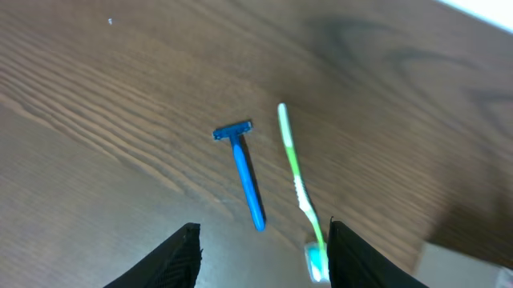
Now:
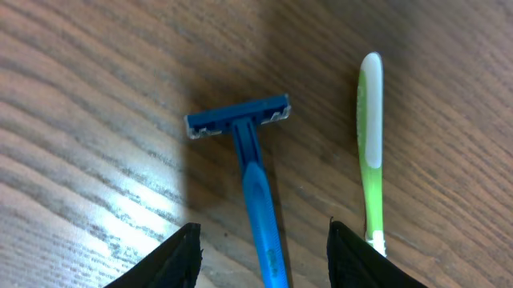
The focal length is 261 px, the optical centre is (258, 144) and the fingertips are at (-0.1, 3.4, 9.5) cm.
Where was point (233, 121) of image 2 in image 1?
[229, 132]
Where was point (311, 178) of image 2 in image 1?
[265, 156]
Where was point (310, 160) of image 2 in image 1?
[263, 149]
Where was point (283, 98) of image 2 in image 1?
[246, 122]
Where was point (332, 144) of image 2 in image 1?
[272, 141]
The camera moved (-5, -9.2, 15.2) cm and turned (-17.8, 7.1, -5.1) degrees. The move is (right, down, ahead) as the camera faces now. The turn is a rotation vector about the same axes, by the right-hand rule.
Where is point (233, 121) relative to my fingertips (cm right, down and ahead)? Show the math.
Same point in image 1: (229, 132)
Lens distortion: small
Corrected for the turn = (229, 132) rotated by (17.8, -7.1, 5.1) degrees = (197, 41)
Shift in y = 41 - 121 = -80 px
Pixels from centre = 41 - 144 = -103 px
Depth = (focal length * move down - pixels from centre * move ahead) / shift = (261 * (-9.2) - (-103) * 15.2) / (-80) = (-2401.2 - (-1565.6)) / (-80) = -835.6 / (-80) = 10.4 cm
Right of the camera = (x - centre x) * depth / focal length = (233 - 258) * 10.4 / 261 = -1.0 cm
Down from the camera = (y - centre y) * depth / focal length = (121 - 144) * 10.4 / 261 = -0.9 cm
From the fingertips = (right, down, depth) - fingertips = (-1.0, -0.9, 10.4) - (-0.1, 3.4, 9.5) = (-0.9, -4.3, 0.9) cm
Would closing now pinch that exact spot? no
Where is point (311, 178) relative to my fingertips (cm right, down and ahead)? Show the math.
Same point in image 1: (265, 156)
Lens distortion: small
Corrected for the turn = (265, 156) rotated by (17.8, -7.1, 5.1) degrees = (235, 72)
Shift in y = 72 - 178 = -106 px
Pixels from centre = 72 - 144 = -72 px
Depth = (focal length * move down - pixels from centre * move ahead) / shift = (261 * (-9.2) - (-72) * 15.2) / (-106) = (-2401.2 - (-1094.4)) / (-106) = -1306.8 / (-106) = 12.3 cm
Right of the camera = (x - centre x) * depth / focal length = (311 - 258) * 12.3 / 261 = 2.5 cm
Down from the camera = (y - centre y) * depth / focal length = (178 - 144) * 12.3 / 261 = 1.6 cm
From the fingertips = (right, down, depth) - fingertips = (2.5, 1.6, 12.3) - (-0.1, 3.4, 9.5) = (2.6, -1.8, 2.8) cm
Would closing now pinch that exact spot? no
